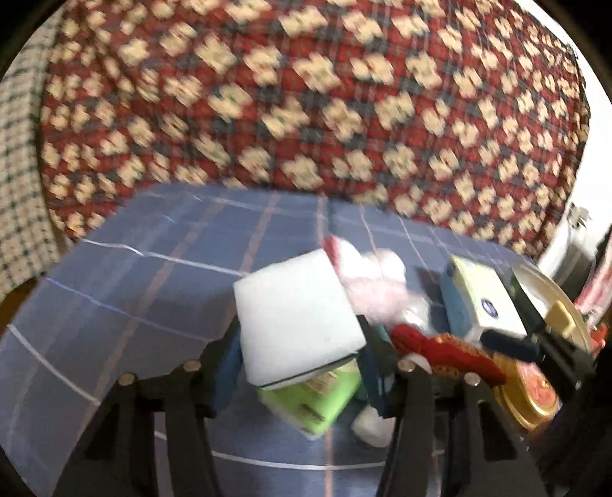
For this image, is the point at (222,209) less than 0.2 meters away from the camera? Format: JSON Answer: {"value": false}
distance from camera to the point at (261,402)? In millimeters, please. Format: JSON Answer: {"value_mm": 145}
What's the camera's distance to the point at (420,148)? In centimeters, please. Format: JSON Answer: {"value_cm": 38.9}
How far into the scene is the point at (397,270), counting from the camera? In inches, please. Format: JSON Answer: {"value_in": 9.4}
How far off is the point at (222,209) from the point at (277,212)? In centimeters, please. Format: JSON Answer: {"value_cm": 9.4}
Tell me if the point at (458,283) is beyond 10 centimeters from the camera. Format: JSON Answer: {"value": true}
